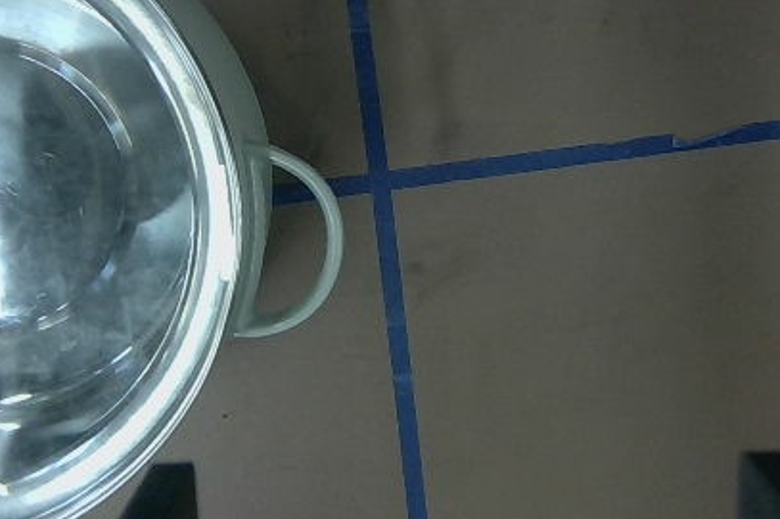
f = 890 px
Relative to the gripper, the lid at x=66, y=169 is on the left.
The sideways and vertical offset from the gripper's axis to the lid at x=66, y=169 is 5.6 inches left and 1.3 inches up.
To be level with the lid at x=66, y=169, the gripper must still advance 7.7 inches.
